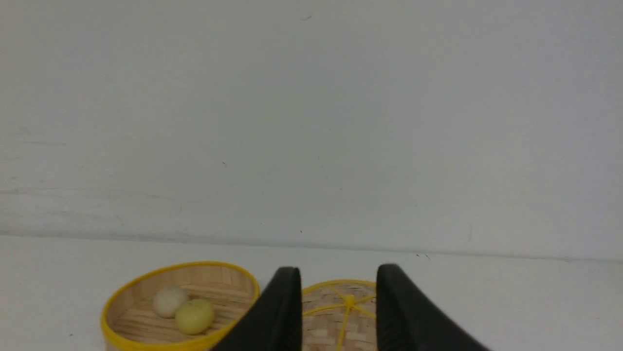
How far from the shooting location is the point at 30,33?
0.86 meters

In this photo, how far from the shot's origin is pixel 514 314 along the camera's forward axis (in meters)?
0.68

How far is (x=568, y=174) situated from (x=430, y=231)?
0.864ft

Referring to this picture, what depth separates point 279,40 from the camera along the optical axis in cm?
79.0

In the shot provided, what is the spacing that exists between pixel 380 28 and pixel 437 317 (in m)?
0.73

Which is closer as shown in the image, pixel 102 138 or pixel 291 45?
pixel 291 45

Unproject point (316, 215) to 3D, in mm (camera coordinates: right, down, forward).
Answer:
(-9, 65, 899)

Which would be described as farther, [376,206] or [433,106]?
[376,206]

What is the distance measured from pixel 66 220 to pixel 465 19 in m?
0.93

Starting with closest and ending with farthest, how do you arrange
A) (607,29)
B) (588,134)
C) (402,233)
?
(607,29)
(588,134)
(402,233)

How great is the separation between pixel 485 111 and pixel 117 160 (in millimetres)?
734

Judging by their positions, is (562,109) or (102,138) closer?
(562,109)

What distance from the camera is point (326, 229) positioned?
0.91 meters

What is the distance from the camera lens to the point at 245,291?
0.70 meters

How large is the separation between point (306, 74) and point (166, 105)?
0.29 metres

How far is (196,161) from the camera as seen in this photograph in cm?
90.0

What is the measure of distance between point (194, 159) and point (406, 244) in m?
0.46

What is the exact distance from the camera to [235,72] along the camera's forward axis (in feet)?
2.70

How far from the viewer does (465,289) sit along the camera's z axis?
0.75m

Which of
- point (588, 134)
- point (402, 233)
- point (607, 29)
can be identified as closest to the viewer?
point (607, 29)

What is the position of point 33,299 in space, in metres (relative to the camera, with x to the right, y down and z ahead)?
(-0.498, 0.201, 0.768)

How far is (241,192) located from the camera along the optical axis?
2.981ft

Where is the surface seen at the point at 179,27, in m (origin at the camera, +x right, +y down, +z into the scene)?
(-0.257, -0.284, 0.809)
